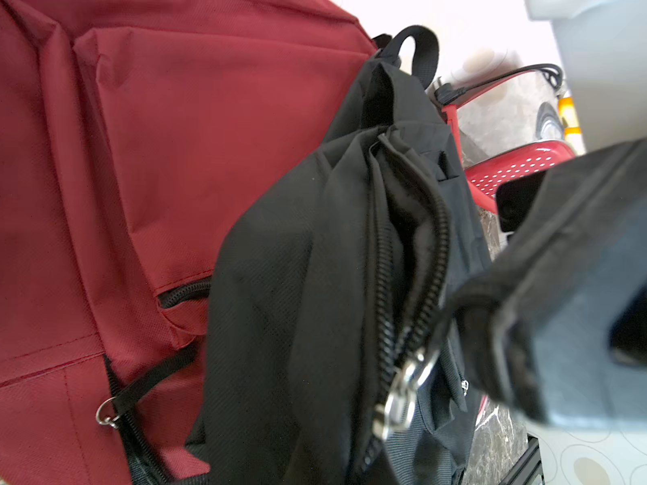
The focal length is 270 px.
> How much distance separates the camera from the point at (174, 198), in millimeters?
181 mm
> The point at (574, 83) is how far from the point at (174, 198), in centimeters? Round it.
21 cm
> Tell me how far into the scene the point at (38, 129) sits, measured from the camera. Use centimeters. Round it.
15 cm
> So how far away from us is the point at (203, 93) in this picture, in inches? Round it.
8 in
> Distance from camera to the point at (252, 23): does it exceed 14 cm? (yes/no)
yes
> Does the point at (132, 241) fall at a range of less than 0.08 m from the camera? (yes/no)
no
